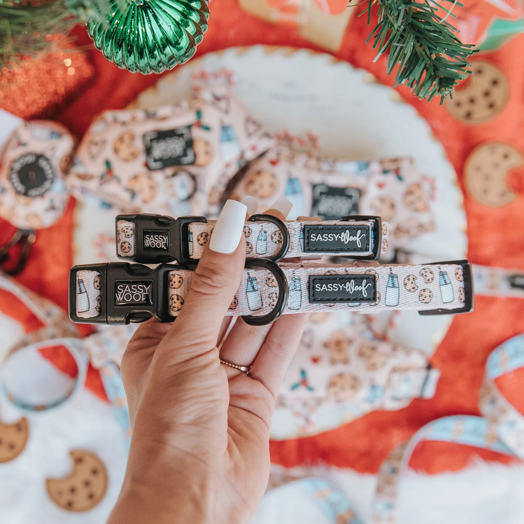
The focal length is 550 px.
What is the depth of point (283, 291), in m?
0.234
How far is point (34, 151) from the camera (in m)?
0.362
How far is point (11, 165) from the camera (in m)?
0.360
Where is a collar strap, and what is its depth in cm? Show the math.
Position in the image: (270, 290)
Edge pixels: (69, 293), (471, 286)
Apparent size = √((471 - 69)² + (293 - 286)²) = 402 px
True size ≈ 18.0 cm
Depth = focal length × true size / apparent size = 550 × 18.0 / 402 = 24.6 cm
